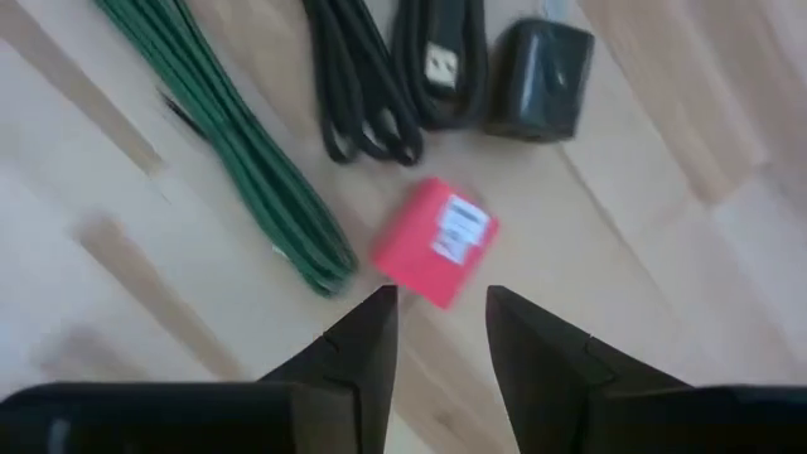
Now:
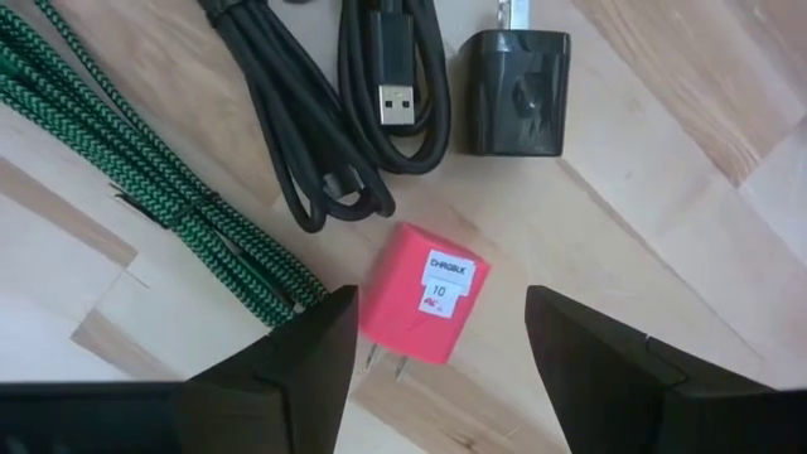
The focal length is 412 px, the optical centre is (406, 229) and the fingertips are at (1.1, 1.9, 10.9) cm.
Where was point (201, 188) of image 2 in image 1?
[243, 108]
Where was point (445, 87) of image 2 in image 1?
[485, 58]
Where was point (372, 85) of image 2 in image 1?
[423, 39]
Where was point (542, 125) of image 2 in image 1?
[565, 105]
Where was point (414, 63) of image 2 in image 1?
[460, 33]
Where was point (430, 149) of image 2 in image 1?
[464, 109]
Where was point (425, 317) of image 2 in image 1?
[438, 257]
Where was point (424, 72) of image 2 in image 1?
[465, 47]
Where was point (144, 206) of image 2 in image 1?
[190, 111]
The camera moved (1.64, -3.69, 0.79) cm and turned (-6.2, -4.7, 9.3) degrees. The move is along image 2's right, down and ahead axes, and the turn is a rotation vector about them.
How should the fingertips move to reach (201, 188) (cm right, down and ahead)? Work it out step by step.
Same point in image 1: (243, 108)
Lens distortion: small
Corrected for the turn = (243, 108) rotated by (6.2, 4.7, -9.3) degrees = (255, 88)
Parallax in y = 88 - 188 = -100 px
Pixels from centre = 88 - 229 = -141 px
Depth = (focal length * move down - pixels from centre * move ahead) / parallax = (412 * (-3.69) - (-141) * 0.79) / (-100) = (-1520.28 - (-111.39)) / (-100) = -1408.89 / (-100) = 14.1 cm
Right of the camera = (x - centre x) * depth / focal length = (201 - 406) * 14.1 / 412 = -7.0 cm
Down from the camera = (y - centre y) * depth / focal length = (188 - 229) * 14.1 / 412 = -1.4 cm
From the fingertips = (right, down, depth) - fingertips = (-7.0, -1.4, 14.1) - (1.1, 1.9, 10.9) = (-8.1, -3.3, 3.2) cm
Is that point where the fingertips would close? no
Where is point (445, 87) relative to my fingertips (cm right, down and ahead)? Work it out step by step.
Same point in image 1: (485, 58)
Lens distortion: small
Corrected for the turn = (485, 58) rotated by (6.2, 4.7, -9.3) degrees = (491, -15)
Parallax in y = -15 - 87 = -102 px
Pixels from centre = -15 - 229 = -244 px
Depth = (focal length * move down - pixels from centre * move ahead) / parallax = (412 * (-3.69) - (-244) * 0.79) / (-102) = (-1520.28 - (-192.76)) / (-102) = -1327.52 / (-102) = 13.0 cm
Right of the camera = (x - centre x) * depth / focal length = (445 - 406) * 13.0 / 412 = 1.2 cm
Down from the camera = (y - centre y) * depth / focal length = (87 - 229) * 13.0 / 412 = -4.5 cm
From the fingertips = (right, down, depth) - fingertips = (1.2, -4.5, 13.0) - (1.1, 1.9, 10.9) = (0.1, -6.4, 2.1) cm
Is that point where the fingertips would close? no
